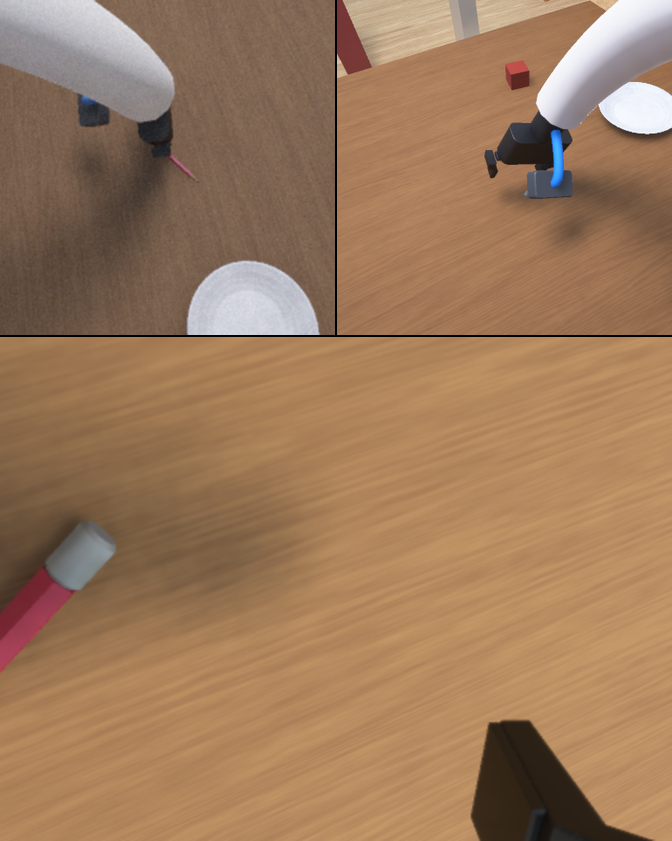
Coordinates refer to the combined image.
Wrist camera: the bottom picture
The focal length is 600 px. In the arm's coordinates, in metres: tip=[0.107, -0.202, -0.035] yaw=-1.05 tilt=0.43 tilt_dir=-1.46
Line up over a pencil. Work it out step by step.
Pencil: at (10, 631)
Going straight down, the gripper lands at: (160, 624)
Offset right in the picture ≈ -0.031 m
Offset up in the picture ≈ 0.014 m
Picture right, in the arm's axes = (cos(yaw), sin(yaw)) = (cos(-1.05), sin(-1.05)) = (0.498, -0.867)
Picture up, in the arm's axes = (-sin(yaw), cos(yaw)) = (0.867, 0.498)
Move = offset right · picture right + offset up · picture up = -0.031 · (0.498, -0.867) + 0.014 · (0.867, 0.498) = (-0.003, 0.034) m
New position = tip + move = (0.107, -0.202) + (-0.003, 0.034) = (0.104, -0.168) m
Length of the move = √((-0.003)² + 0.034²) = 0.034 m
Already lined up (within 0.02 m)? 0.034 ≥ 0.02, so no
